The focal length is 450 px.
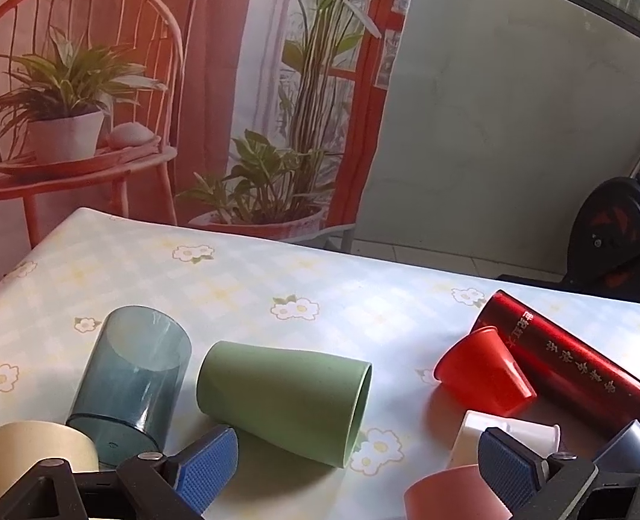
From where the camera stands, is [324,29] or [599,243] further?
[599,243]

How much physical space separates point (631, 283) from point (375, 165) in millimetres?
847

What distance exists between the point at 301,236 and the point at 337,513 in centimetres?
89.0

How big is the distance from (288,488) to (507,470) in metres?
0.193

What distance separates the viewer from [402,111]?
129.7 cm

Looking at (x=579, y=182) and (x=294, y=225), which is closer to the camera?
(x=294, y=225)

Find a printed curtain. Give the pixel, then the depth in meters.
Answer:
[136, 70], 0.696 meters

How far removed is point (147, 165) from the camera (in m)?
0.812

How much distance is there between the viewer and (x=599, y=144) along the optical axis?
1288 millimetres

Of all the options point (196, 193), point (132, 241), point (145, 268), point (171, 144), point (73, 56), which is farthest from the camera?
point (196, 193)

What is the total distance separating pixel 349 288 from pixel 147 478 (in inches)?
15.09

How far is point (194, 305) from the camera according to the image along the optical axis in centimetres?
40.3

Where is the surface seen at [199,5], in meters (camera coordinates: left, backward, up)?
(0.217, -0.688, 0.458)

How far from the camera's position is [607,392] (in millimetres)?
308

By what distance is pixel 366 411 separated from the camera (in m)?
0.328

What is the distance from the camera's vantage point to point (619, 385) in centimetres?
30.7

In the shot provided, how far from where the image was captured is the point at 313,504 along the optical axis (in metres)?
0.254

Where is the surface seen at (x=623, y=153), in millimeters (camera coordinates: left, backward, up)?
(-1037, -1287, 416)

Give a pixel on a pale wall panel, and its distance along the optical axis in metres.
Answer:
[516,130], 1.307 metres
